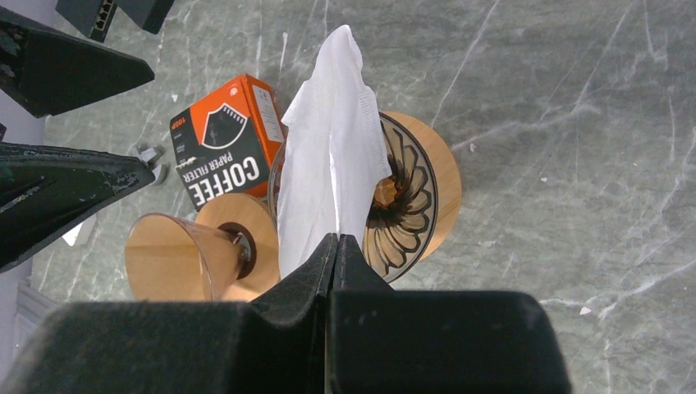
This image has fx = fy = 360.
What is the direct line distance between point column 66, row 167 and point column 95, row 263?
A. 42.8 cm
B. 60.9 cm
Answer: B. 60.9 cm
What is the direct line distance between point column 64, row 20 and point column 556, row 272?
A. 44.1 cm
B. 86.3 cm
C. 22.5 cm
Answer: B. 86.3 cm
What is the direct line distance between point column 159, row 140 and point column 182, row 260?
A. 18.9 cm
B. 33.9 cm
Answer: B. 33.9 cm
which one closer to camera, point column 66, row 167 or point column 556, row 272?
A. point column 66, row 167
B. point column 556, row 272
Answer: A. point column 66, row 167
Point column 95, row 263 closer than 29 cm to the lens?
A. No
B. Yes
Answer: A. No
